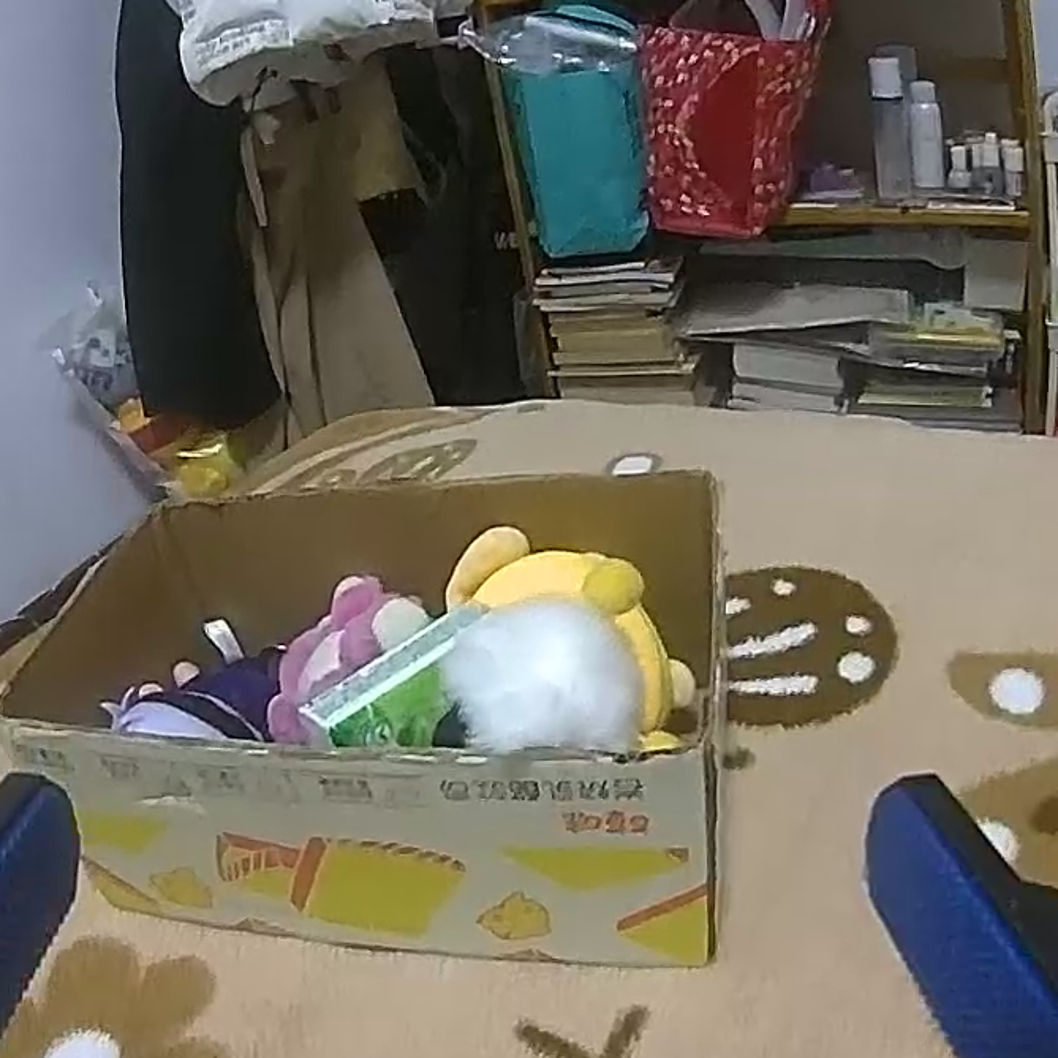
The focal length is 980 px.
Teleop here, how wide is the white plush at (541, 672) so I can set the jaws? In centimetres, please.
5.5 centimetres
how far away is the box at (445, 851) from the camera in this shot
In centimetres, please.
28.7 centimetres
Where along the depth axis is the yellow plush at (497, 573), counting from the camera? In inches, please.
14.8 inches
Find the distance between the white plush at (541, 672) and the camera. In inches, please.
10.2 inches
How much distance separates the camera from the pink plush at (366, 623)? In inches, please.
14.0 inches
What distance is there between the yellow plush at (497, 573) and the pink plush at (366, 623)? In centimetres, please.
5.5 centimetres
